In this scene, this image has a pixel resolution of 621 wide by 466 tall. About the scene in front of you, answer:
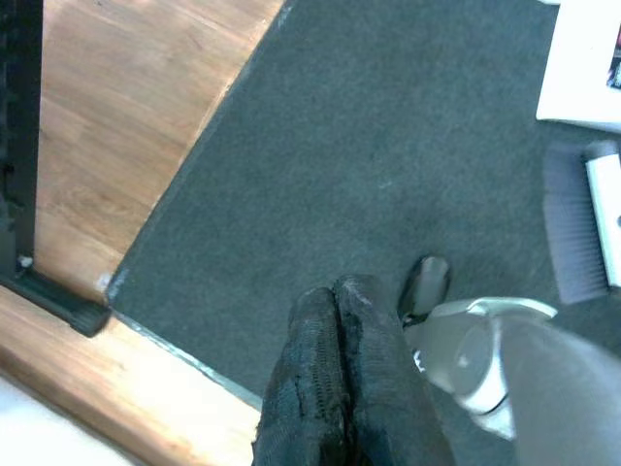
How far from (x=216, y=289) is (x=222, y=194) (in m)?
0.17

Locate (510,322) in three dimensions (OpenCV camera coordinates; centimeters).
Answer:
(15.6, 7.5, 31.3)

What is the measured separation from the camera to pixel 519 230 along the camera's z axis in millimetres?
661

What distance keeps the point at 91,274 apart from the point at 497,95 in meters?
0.78

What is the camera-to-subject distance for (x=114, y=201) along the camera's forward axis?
0.70 m

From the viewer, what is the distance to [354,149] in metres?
0.69

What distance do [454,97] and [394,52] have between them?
0.439 ft

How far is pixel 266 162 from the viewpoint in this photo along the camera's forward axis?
69.0 centimetres

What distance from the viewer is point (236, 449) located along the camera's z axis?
0.67 m

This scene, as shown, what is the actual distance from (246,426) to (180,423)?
11.6 cm

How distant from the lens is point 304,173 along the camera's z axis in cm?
68.5

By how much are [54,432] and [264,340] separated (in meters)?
0.35

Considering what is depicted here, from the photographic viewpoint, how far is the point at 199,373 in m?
0.67

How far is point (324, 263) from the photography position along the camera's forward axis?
66.8 cm

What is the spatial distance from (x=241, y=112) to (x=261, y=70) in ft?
0.28

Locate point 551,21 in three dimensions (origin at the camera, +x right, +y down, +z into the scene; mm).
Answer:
(403, -356, 672)

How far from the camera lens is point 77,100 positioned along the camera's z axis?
72.4 centimetres

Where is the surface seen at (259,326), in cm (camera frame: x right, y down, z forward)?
(-9.6, 16.4, 66.2)
